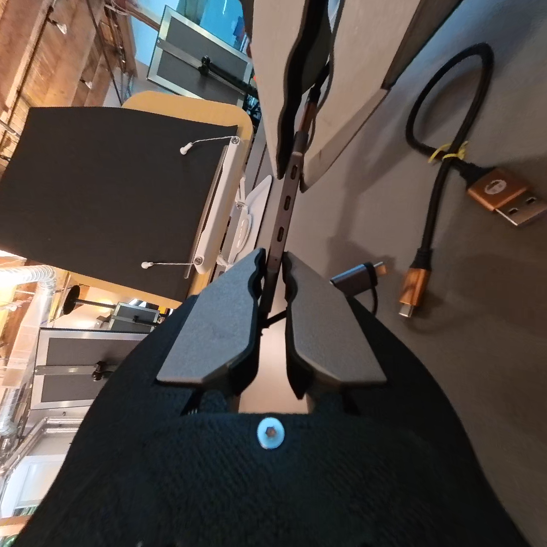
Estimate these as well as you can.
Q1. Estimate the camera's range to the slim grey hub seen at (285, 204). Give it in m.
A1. 0.130 metres

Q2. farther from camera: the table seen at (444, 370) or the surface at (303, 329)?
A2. the table seen at (444, 370)

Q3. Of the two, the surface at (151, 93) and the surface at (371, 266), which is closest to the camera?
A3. the surface at (371, 266)

